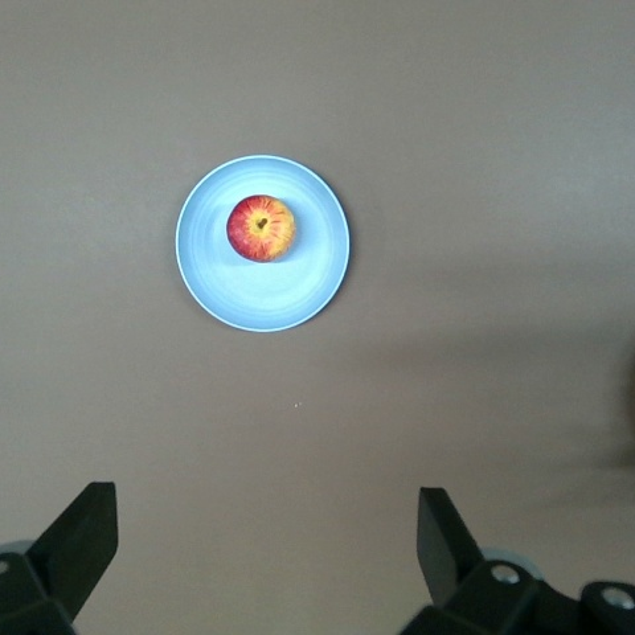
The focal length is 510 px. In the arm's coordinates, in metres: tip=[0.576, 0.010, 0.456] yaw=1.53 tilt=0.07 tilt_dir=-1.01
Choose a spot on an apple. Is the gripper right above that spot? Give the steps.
Apple: at (261, 229)
Where the gripper would land: (314, 325)
Gap right in the image: about -0.052 m
Gap up in the image: about 0.112 m
Image right, in the arm's axes = (cos(yaw), sin(yaw)) = (cos(1.53), sin(1.53)) = (0.041, 0.999)
Image up, in the arm's axes = (-sin(yaw), cos(yaw)) = (-0.999, 0.041)
Move = gap right * image right + gap up * image up = -0.052 * (0.041, 0.999) + 0.112 * (-0.999, 0.041) = (-0.114, -0.047) m
Goal = tip + move = (0.576, 0.010) + (-0.114, -0.047) = (0.462, -0.037) m
Distance to move = sqrt((-0.114)^2 + (-0.047)^2) = 0.123 m
Lined up (within 0.02 m)? 0.123 >= 0.02, so no
